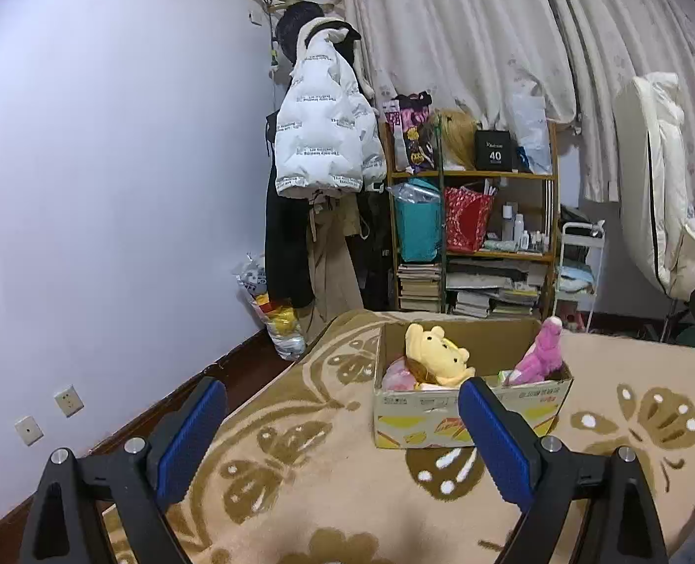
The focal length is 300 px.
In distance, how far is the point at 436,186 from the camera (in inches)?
44.54

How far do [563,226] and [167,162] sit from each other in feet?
4.931

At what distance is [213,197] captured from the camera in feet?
3.718

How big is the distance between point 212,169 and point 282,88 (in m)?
0.630

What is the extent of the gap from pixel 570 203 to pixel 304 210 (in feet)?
4.013

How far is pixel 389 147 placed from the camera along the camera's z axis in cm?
112.9

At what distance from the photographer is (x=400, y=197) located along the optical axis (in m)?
1.130

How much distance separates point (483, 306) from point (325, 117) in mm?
973

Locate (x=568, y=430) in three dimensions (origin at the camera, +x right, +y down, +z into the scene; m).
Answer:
(0.317, 0.207, 0.310)

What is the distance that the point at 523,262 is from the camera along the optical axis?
1136 mm

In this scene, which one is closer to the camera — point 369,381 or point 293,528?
point 293,528

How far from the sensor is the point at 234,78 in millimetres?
1120

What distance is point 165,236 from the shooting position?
968 mm

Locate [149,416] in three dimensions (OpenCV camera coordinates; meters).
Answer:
(-0.754, 0.504, 0.897)

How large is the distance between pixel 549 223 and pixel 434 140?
61.0 centimetres

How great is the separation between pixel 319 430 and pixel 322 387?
10.1 cm

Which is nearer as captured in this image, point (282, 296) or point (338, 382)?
point (338, 382)

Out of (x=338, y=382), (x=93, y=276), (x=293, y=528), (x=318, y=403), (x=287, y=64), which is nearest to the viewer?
(x=293, y=528)

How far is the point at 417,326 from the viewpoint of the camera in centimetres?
41.8

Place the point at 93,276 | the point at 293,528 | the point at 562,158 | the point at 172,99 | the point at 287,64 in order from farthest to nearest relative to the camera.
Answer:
1. the point at 287,64
2. the point at 562,158
3. the point at 172,99
4. the point at 93,276
5. the point at 293,528

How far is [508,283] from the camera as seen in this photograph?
1169mm

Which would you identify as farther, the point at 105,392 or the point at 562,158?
the point at 562,158

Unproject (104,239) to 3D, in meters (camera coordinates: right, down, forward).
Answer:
(-0.795, -0.150, 0.758)
